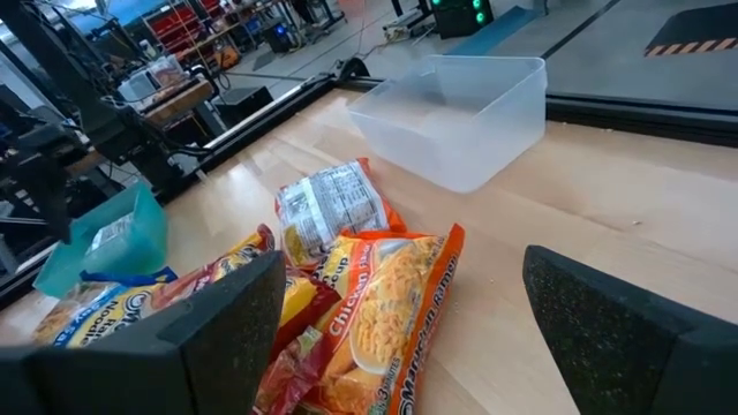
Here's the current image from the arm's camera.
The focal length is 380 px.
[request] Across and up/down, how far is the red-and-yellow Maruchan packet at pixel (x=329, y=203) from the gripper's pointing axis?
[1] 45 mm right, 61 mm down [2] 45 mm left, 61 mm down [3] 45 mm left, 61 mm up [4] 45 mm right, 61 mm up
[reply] [2] 45 mm left, 61 mm down
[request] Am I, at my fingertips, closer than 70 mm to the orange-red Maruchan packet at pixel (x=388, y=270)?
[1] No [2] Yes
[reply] [1] No
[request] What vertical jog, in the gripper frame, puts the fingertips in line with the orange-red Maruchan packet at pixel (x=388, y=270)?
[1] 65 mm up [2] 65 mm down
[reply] [2] 65 mm down
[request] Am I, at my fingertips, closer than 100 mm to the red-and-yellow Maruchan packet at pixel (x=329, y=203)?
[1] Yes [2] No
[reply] [2] No
